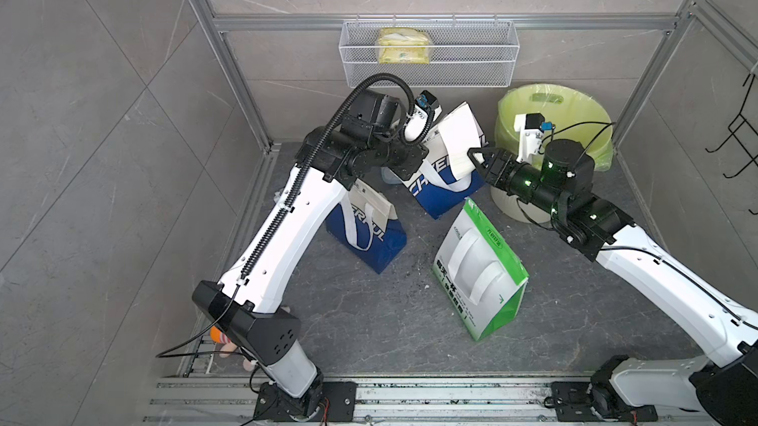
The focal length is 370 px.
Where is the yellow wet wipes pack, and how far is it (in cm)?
(396, 45), 88.8 cm
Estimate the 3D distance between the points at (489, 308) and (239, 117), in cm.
90.1
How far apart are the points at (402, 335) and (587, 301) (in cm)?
45.3
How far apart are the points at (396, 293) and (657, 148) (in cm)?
85.0
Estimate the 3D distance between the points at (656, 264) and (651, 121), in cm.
78.0
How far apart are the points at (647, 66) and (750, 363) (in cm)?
88.1
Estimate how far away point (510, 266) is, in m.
0.671
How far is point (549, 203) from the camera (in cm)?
57.9
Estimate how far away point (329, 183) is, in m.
0.457
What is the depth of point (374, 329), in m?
0.849
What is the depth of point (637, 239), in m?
0.501
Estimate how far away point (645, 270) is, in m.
0.473
